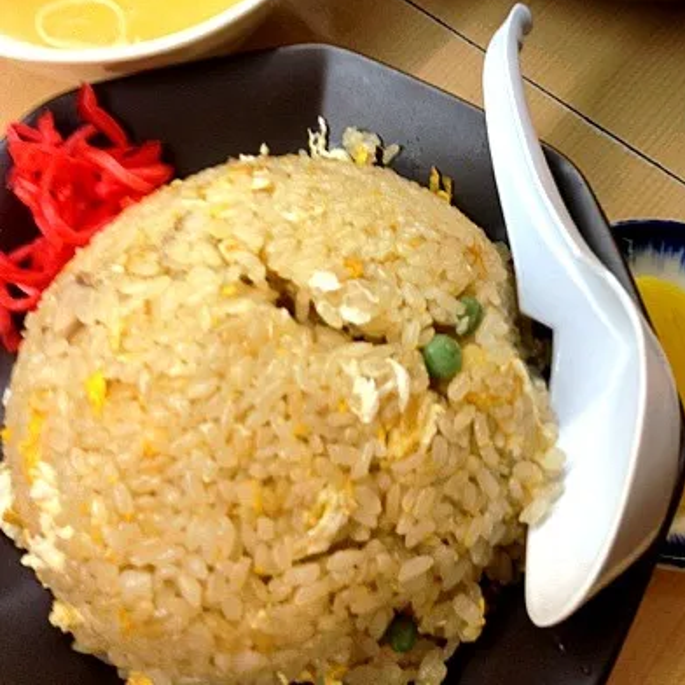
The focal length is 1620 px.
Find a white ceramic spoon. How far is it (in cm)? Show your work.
Location: (584, 367)
Edge pixels: (516, 6), (615, 572)
Size in pixels = sqrt((615 - 516)^2 + (572 - 6)^2) = 575 px
Actual size ≈ 14.5 cm
Depth = focal length * actual size / size in pixels = 1620 * 14.5 / 575 = 40.9 cm
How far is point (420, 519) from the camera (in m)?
0.42
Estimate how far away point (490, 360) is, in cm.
43.6
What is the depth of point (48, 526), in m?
0.42
